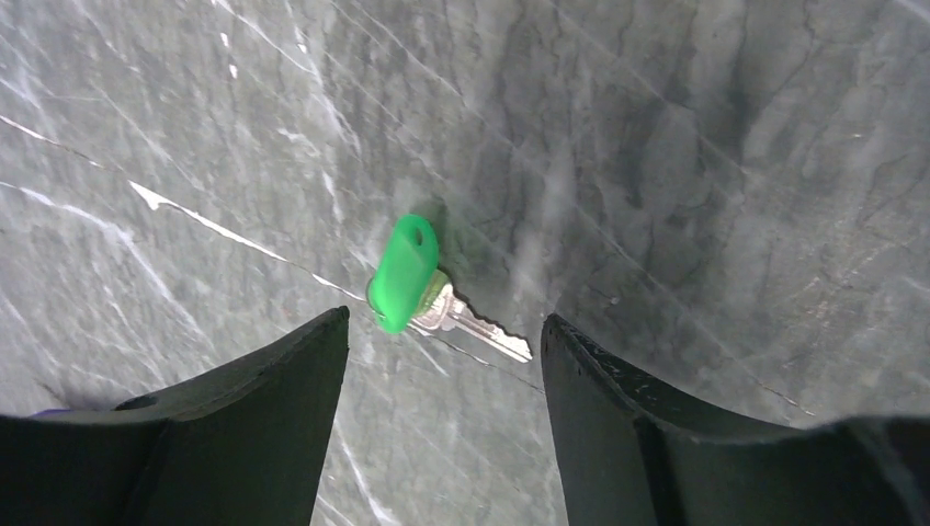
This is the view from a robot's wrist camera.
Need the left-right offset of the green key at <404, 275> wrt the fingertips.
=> 14 mm left
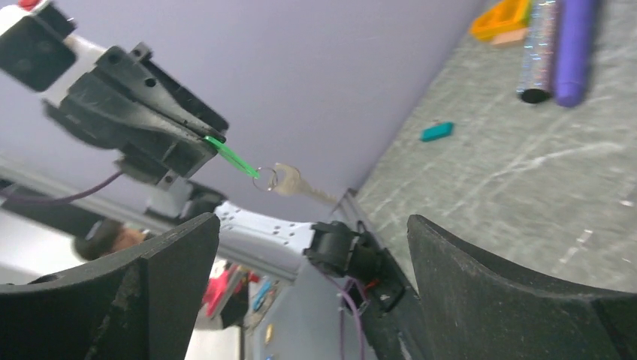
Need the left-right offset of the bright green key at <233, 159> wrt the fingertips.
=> 54 mm left
